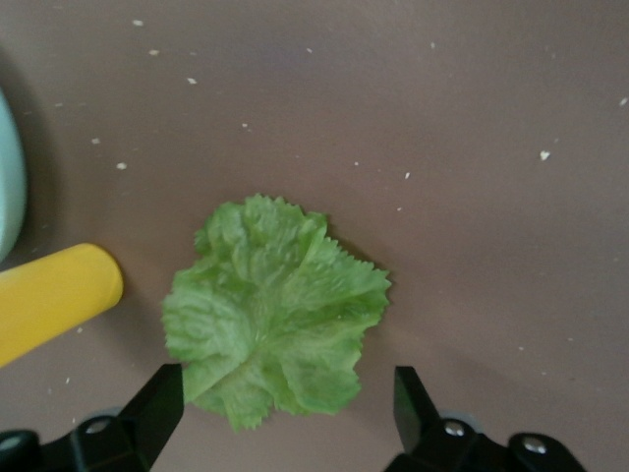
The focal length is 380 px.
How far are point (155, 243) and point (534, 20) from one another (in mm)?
216

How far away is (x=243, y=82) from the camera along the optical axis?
7.11 inches

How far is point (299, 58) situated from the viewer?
168mm

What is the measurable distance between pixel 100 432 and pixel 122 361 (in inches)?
7.67

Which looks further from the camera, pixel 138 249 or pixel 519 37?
pixel 138 249

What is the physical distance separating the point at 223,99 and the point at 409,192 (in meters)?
0.101

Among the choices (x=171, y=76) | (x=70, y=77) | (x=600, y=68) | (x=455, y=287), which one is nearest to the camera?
(x=600, y=68)

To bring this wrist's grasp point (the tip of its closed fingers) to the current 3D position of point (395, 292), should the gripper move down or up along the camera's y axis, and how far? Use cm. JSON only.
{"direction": "up", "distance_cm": 3.3}

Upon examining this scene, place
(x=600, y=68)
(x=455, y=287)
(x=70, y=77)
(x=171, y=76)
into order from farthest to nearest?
(x=70, y=77) > (x=171, y=76) > (x=455, y=287) > (x=600, y=68)

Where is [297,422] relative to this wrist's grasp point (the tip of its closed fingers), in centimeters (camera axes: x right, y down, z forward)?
(-0.1, 5.3, 6.8)

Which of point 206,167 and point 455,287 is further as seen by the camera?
point 206,167

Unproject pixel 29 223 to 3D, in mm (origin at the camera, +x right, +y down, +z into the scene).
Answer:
(-204, -10, 268)

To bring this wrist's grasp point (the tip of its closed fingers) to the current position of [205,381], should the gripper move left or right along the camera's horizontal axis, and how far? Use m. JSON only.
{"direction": "left", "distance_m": 0.056}

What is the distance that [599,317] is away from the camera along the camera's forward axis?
0.507 ft

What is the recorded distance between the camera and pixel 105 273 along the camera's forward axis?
238mm

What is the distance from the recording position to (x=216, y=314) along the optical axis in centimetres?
21.1

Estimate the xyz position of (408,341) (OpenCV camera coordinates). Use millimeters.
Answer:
(45, 52, 189)

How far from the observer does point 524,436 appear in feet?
0.333

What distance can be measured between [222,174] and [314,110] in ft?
0.199

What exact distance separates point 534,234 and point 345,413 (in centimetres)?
13.9

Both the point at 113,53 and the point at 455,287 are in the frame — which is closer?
the point at 455,287

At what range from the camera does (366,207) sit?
177mm

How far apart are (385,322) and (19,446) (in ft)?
0.477

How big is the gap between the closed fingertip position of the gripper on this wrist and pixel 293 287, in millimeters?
44

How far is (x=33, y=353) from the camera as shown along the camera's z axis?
0.316m

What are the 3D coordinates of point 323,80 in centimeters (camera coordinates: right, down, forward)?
(0.3, -6.9, 16.7)

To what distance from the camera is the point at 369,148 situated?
6.64 inches
